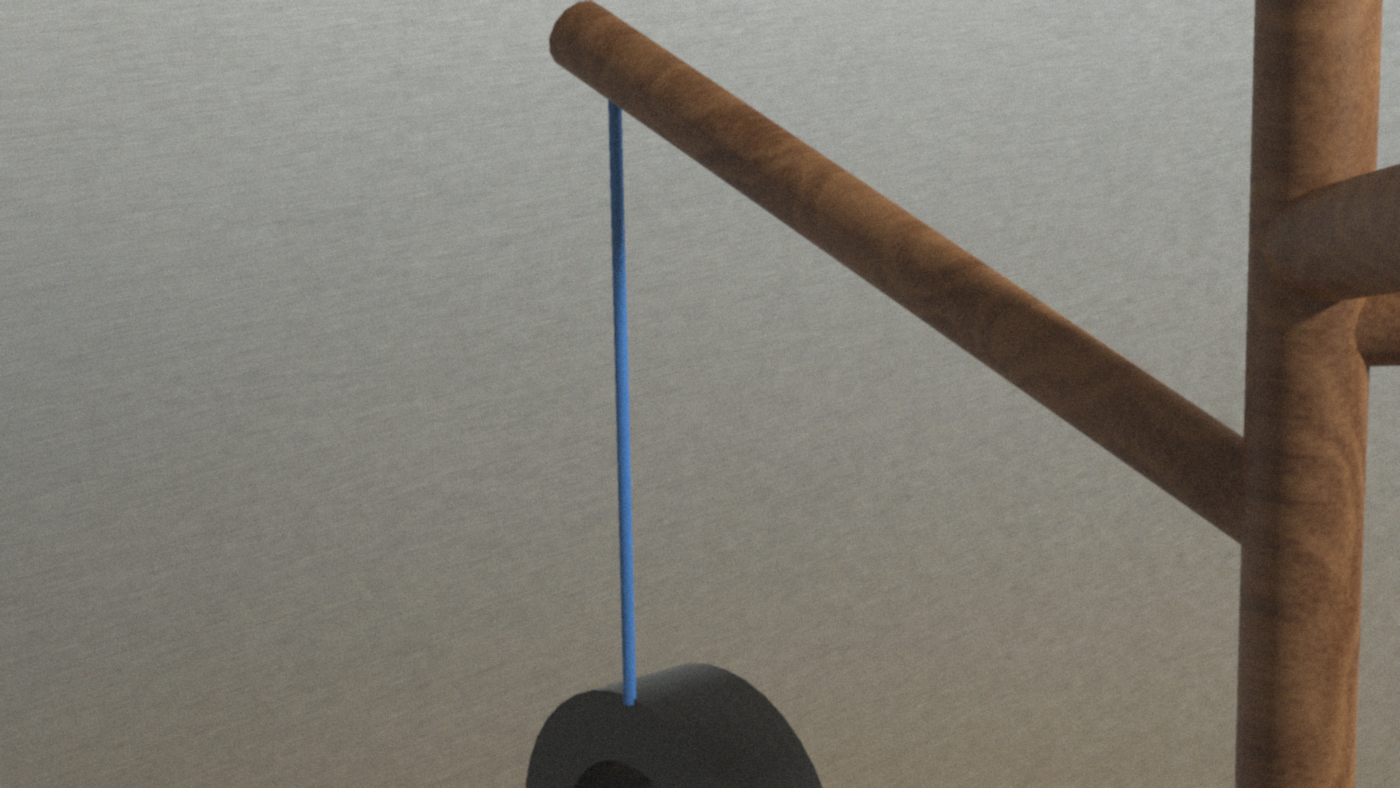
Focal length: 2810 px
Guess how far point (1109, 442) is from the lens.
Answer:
13.2 inches.
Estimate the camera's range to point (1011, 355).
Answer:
13.5 inches.
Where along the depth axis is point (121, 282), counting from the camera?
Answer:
27.4 inches.
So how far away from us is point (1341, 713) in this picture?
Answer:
12.6 inches.
